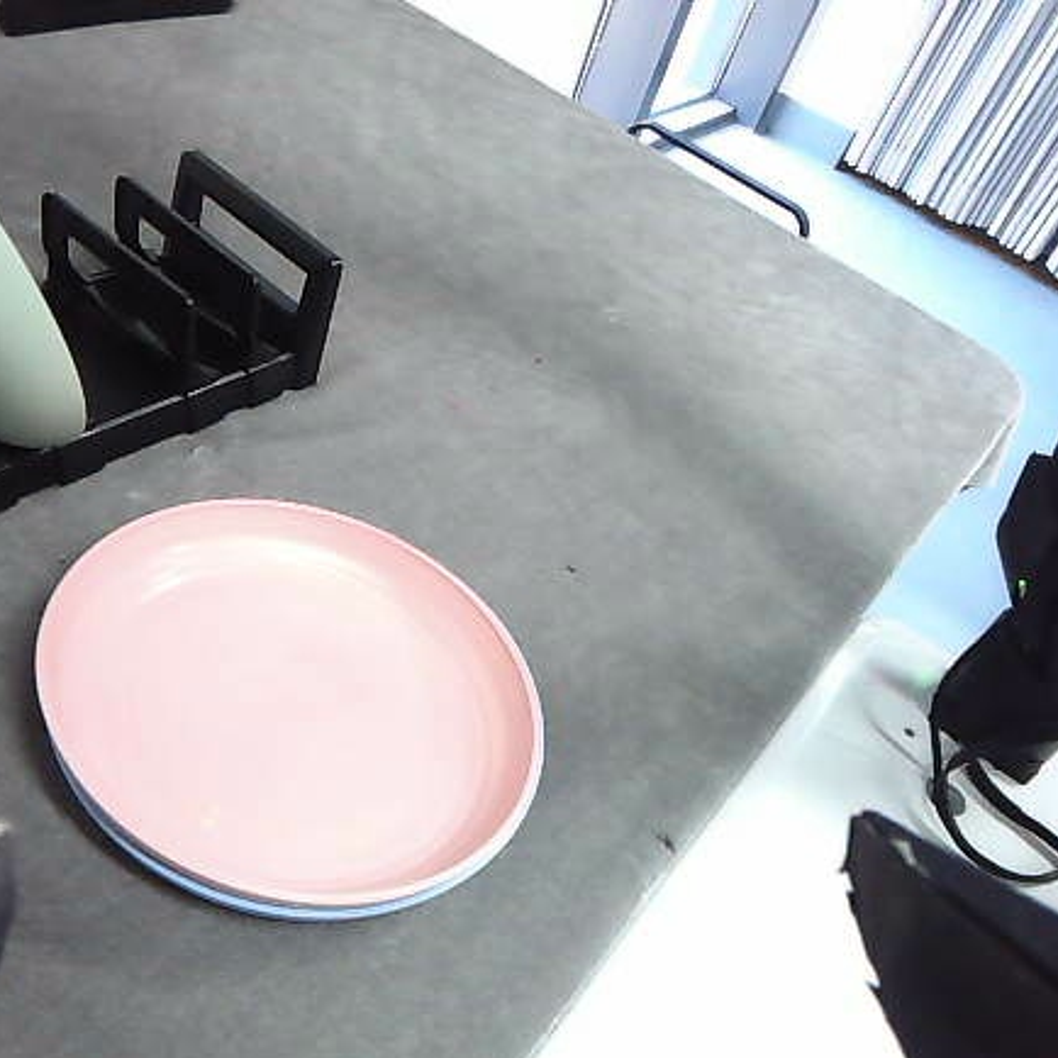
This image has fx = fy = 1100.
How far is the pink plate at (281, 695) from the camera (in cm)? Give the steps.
Physical size: about 20.0 cm
Edges: (42, 622), (534, 786)
Size in pixels = sqrt((534 - 42)^2 + (786 - 622)^2) = 519 px
Depth = focal length * physical size / size in pixels = 1100 * 20.0 / 519 = 42.4 cm
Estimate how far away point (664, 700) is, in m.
0.536
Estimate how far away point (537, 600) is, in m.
0.562
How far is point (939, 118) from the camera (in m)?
3.307
